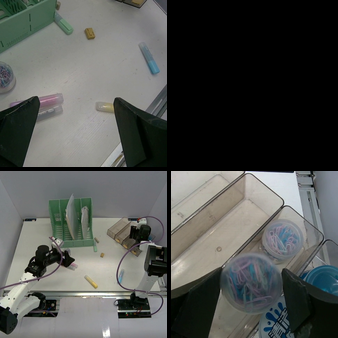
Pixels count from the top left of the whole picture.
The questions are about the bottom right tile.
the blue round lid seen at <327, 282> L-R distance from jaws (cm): 10 to the right
